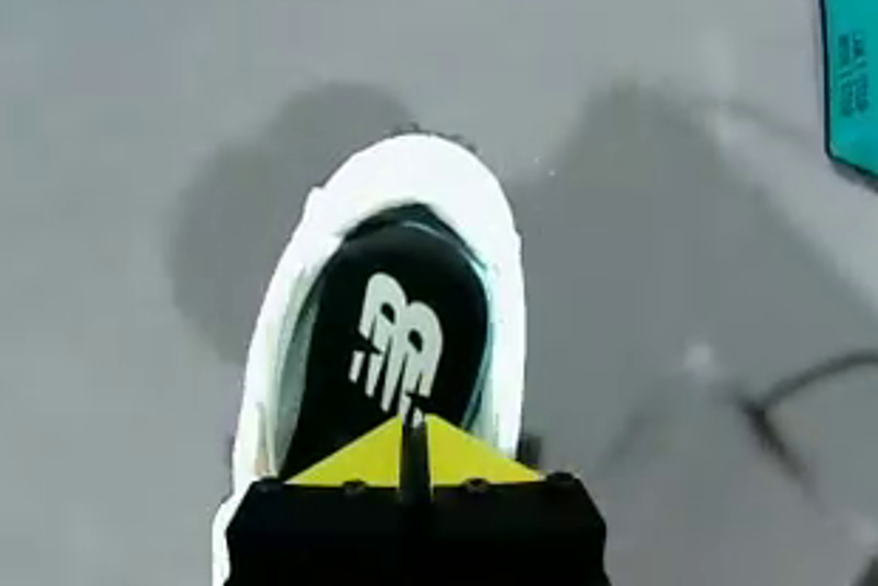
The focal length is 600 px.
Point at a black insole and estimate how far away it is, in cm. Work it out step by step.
Location: (397, 338)
Edge pixels: (310, 336), (485, 356)
Size in the image = sqrt((485 - 310)^2 + (356 - 336)^2) = 176 px
Real size ≈ 5.5 cm
Distance = focal length * real size / size in the image = 600 * 5.5 / 176 = 18.8 cm
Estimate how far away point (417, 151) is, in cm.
15.5
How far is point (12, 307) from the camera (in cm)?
24.9
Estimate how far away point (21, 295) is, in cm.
25.0
